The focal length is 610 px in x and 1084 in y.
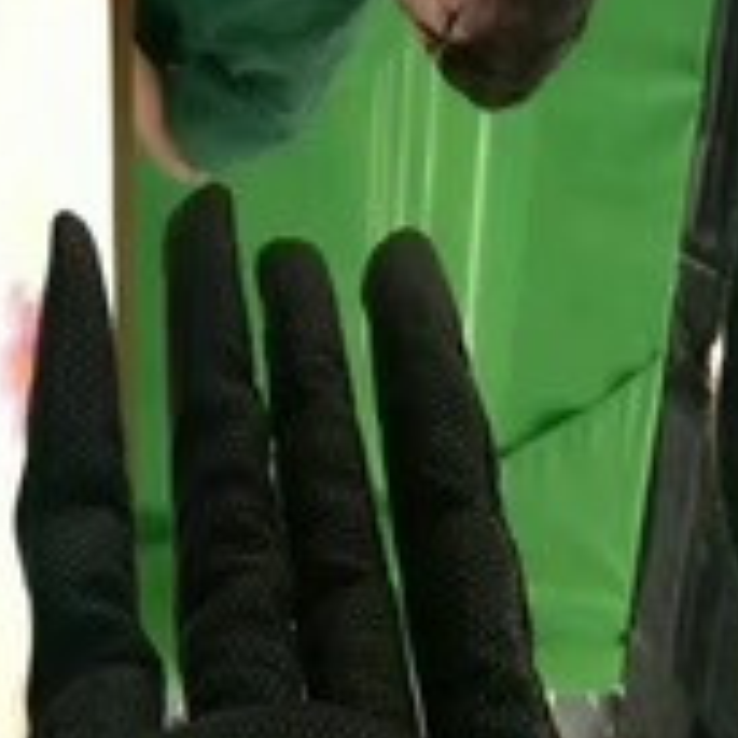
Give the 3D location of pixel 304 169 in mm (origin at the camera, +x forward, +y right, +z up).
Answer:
(1385, -150, 254)

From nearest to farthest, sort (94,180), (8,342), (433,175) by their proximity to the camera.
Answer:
(8,342)
(94,180)
(433,175)

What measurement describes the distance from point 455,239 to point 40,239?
120.8 cm

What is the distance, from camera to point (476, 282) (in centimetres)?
147.9

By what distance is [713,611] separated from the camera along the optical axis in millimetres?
2517

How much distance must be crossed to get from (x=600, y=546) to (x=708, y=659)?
1285 millimetres

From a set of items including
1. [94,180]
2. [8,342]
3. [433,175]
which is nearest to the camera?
[8,342]

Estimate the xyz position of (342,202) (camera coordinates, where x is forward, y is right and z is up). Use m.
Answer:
(1.405, -0.065, 0.214)

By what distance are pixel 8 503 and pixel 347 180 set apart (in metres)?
1.145

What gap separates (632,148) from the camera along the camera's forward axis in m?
1.480

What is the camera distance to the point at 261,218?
138.7 cm

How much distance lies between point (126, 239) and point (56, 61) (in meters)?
0.148

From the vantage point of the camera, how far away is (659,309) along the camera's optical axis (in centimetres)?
153.0

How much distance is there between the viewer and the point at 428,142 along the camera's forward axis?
1.428m

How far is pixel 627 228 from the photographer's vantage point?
1.505m

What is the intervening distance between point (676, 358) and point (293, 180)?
2119 mm

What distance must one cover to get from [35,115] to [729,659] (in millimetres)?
2693

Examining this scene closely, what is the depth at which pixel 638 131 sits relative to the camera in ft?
4.840

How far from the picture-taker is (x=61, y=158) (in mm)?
353

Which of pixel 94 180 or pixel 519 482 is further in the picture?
pixel 519 482

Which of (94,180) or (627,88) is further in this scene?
(627,88)

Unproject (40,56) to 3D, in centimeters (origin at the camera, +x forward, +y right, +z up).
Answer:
(31.9, -18.0, 9.6)
